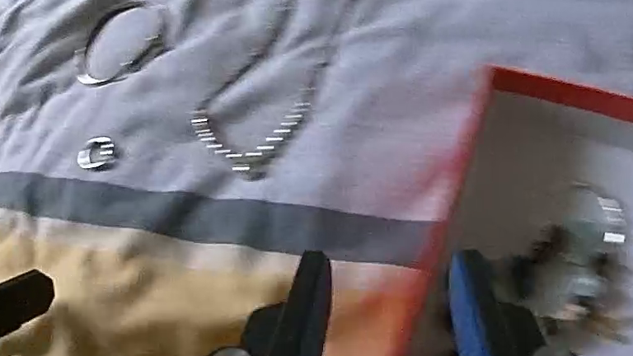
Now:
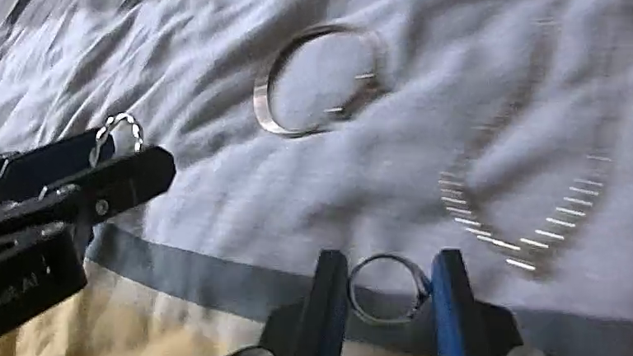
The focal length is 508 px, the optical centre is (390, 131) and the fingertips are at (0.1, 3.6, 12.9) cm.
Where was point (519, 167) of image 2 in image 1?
[249, 100]
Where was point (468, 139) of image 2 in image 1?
[218, 82]
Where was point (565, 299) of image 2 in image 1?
[270, 192]
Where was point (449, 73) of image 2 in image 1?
[212, 35]
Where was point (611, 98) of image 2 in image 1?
[330, 50]
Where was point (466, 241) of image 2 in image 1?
[205, 154]
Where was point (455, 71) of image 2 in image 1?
[216, 33]
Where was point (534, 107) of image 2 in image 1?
[271, 57]
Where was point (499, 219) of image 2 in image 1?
[231, 137]
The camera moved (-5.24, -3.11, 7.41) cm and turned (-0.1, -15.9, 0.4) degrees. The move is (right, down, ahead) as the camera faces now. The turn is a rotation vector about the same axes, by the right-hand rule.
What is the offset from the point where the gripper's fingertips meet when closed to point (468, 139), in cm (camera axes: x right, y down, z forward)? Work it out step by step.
In image 1: (218, 82)
Lens distortion: too large to triangulate
Depth by eye ≈ 21.3 cm
Right of the camera = (x − centre x) × depth / focal length = (468 − 390) × 21.3 / 508 = 3.3 cm
Down from the camera = (y − centre y) × depth / focal length = (139 − 131) × 21.3 / 508 = 0.3 cm
From the fingertips = (right, down, depth) − fingertips = (3.3, 0.3, 21.3) − (0.1, 3.6, 12.9) = (3.2, -3.3, 8.4) cm
If I closed now, would that point be between the fingertips? no
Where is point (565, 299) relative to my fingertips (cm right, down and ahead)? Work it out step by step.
In image 1: (270, 192)
Lens distortion: too large to triangulate
Depth by eye ≈ 16.5 cm
Right of the camera ≈ 6.2 cm
Down from the camera ≈ 5.9 cm
From the fingertips = (right, down, depth) − fingertips = (6.2, 5.9, 16.5) − (0.1, 3.6, 12.9) = (6.1, 2.3, 3.6) cm
If I closed now, would that point be between the fingertips? no
